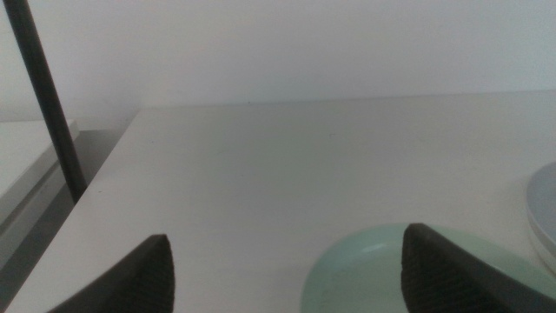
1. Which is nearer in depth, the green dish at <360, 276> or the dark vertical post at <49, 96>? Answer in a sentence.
The green dish is in front.
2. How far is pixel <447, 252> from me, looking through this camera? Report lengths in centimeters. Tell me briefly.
Somewhere near 9.5 cm.
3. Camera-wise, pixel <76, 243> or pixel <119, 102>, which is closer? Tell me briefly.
pixel <76, 243>
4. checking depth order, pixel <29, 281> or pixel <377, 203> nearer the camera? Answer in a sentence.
That's pixel <29, 281>.
